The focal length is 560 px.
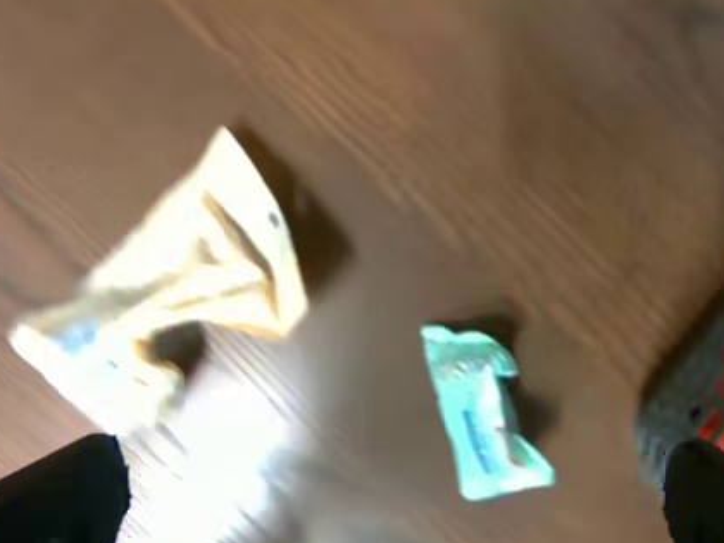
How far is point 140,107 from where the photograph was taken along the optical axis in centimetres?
43.3

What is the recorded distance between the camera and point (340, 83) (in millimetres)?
427

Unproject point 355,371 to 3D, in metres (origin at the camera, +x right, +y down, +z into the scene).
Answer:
(-0.004, 0.076, 0.427)

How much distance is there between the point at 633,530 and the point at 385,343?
0.240m

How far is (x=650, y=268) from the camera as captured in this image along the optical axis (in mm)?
418

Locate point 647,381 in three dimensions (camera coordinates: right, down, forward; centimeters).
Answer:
(22.0, 8.5, 41.8)

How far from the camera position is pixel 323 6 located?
42.7 centimetres

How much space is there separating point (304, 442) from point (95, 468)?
0.352 m

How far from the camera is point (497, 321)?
1.386 feet

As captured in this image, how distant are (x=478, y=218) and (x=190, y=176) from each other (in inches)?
8.68

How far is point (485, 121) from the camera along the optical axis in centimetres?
42.2

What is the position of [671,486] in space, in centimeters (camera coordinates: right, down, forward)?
(5.2, 3.6, 9.0)

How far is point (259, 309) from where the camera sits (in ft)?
1.233

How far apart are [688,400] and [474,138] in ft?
0.767

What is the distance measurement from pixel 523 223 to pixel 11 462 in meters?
0.430

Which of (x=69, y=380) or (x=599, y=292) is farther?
(x=599, y=292)

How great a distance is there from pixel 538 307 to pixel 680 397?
11.4 centimetres

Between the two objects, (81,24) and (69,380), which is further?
(81,24)

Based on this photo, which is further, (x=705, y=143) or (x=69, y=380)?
(x=705, y=143)

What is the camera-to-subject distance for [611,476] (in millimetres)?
419

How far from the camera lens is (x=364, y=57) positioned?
426mm
